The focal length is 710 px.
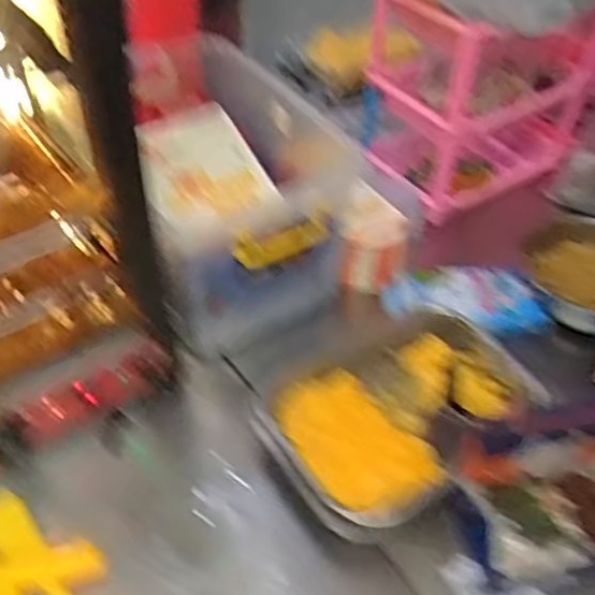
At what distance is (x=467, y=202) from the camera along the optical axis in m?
1.125

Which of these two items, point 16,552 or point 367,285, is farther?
point 367,285

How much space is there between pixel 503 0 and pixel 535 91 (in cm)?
27.8

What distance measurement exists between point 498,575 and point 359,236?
456 mm

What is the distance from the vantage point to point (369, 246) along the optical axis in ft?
3.170

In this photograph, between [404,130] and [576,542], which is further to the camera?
[404,130]

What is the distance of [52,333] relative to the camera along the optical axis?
77.3 centimetres

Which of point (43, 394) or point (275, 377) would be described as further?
point (275, 377)

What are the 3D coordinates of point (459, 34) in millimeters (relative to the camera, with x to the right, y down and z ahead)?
(211, -343, 929)

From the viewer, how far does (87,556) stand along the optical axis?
705 millimetres

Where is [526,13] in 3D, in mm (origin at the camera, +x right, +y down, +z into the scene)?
(280, -347, 869)

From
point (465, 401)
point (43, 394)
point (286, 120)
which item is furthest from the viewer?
point (286, 120)

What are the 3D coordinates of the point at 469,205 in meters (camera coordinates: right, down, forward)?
(0.273, -0.145, 1.123)

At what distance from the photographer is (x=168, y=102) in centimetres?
107.2

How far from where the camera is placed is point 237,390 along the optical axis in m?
0.897

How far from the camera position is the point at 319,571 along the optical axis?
0.722m

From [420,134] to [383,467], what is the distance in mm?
544

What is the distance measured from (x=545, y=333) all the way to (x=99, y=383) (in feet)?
1.892

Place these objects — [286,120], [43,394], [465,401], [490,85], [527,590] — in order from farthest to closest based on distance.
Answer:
1. [490,85]
2. [286,120]
3. [465,401]
4. [43,394]
5. [527,590]

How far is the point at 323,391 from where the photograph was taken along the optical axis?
82.3 cm

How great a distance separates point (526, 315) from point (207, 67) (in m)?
0.573

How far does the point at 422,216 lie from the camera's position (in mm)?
1095

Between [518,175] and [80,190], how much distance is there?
0.786 m
